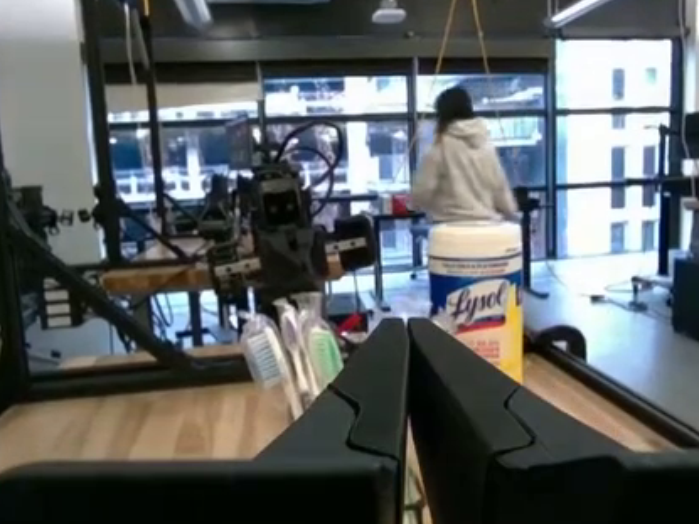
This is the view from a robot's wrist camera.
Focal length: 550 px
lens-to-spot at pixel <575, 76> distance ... 4.86 m
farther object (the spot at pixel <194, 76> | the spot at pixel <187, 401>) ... The spot at pixel <194, 76>
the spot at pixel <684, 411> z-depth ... 2.28 m
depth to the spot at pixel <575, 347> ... 0.78 m
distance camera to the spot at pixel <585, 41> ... 4.82 m
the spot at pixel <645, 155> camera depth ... 5.01 m
